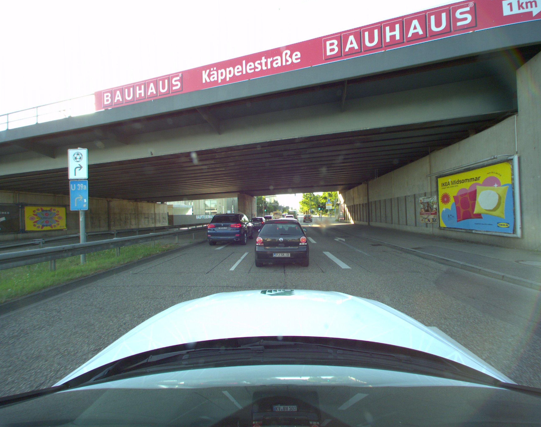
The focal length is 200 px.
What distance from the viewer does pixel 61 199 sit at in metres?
24.1

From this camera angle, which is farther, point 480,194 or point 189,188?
point 189,188

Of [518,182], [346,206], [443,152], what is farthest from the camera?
[346,206]

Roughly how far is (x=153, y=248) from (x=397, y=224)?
15756 millimetres

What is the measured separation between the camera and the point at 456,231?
947 centimetres

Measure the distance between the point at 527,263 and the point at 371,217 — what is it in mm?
15629

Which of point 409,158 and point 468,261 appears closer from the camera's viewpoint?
point 468,261

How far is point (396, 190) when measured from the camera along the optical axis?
49.1 feet

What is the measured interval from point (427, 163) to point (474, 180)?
3.45 meters

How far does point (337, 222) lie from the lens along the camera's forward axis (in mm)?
31314

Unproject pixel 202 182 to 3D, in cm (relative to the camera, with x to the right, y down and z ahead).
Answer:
(-675, -305, 2027)

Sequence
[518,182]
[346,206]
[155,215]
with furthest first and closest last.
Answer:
1. [155,215]
2. [346,206]
3. [518,182]

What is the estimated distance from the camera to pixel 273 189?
29.6m

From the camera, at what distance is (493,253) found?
623 cm

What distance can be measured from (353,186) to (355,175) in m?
9.17

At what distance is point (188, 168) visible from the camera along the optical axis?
14495 mm

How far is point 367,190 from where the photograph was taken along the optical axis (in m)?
21.0

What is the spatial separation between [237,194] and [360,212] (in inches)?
743

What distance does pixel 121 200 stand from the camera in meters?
32.6

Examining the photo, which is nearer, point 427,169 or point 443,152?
point 443,152

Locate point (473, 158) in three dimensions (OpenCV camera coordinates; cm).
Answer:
(855, -228, 841)

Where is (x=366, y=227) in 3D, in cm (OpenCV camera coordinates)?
(859, 127, 1809)

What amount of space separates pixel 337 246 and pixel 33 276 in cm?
1012
